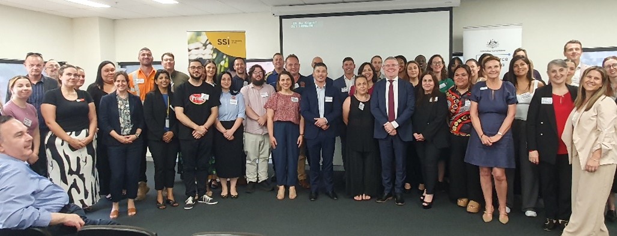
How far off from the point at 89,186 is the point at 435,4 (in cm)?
512

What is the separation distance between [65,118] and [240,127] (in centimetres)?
170

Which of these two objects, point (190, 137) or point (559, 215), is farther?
point (190, 137)

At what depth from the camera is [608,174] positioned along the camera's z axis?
2777mm

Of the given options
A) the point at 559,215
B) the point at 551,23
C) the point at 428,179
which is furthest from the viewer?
the point at 551,23

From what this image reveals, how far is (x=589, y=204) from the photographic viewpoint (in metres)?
2.84

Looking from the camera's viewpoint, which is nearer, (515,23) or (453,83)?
(453,83)

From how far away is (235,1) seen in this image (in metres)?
6.11

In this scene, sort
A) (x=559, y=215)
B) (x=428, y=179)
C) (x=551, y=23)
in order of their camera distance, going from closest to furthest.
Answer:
(x=559, y=215) → (x=428, y=179) → (x=551, y=23)

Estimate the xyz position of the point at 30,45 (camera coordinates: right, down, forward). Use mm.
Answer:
(-4736, -1233, 6559)

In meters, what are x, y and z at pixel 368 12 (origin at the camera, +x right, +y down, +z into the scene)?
(0.96, -1.68, 6.18)

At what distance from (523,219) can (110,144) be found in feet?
13.2

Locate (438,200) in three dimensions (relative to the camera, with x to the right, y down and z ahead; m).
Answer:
(1.44, 0.91, 4.27)

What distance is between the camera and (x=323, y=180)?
449cm

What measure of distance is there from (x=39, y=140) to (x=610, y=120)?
15.8 ft

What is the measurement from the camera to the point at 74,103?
3.52 metres

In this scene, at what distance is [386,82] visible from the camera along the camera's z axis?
4062mm

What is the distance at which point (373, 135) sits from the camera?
412 centimetres

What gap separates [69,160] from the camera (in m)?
3.49

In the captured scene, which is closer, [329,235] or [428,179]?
[329,235]

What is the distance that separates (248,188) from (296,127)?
1.04m

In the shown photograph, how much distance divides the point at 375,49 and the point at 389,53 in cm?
24

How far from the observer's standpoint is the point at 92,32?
289 inches
